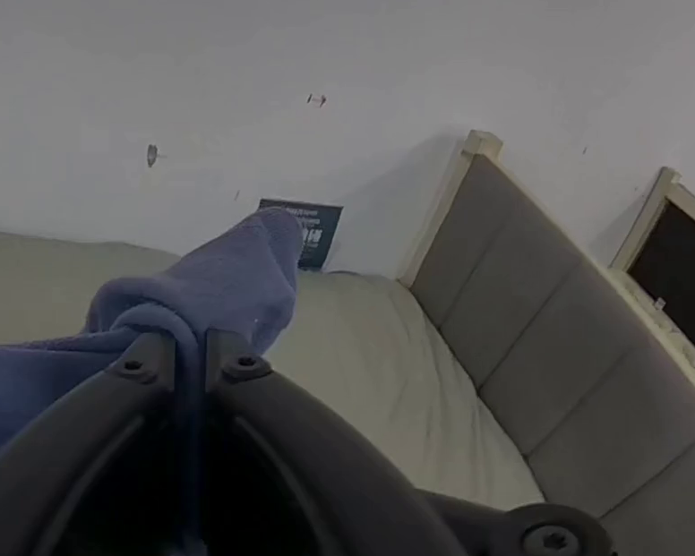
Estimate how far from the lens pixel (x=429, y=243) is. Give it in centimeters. about 106.4 cm
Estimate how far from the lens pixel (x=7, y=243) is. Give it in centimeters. about 76.6 cm
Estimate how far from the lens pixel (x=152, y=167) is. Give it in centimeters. about 84.1 cm
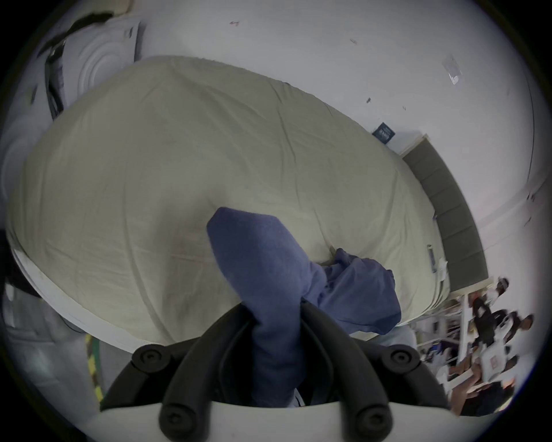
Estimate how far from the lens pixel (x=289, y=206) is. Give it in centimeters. about 32.8 cm
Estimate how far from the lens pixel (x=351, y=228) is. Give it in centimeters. about 37.2 cm
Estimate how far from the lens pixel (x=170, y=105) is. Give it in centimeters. about 33.2 cm
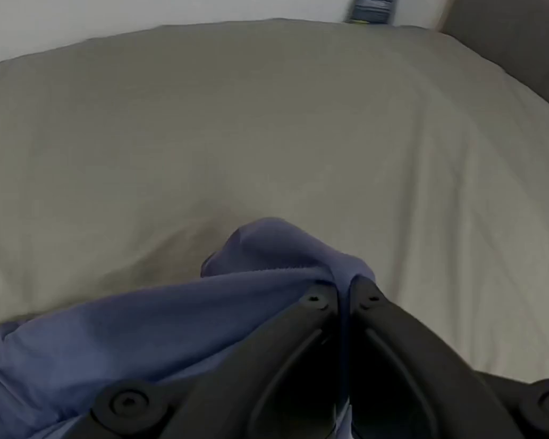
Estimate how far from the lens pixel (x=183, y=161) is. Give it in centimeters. about 39.9 cm
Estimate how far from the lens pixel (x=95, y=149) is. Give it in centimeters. about 39.6 cm
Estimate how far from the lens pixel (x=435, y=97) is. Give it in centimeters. about 52.3 cm
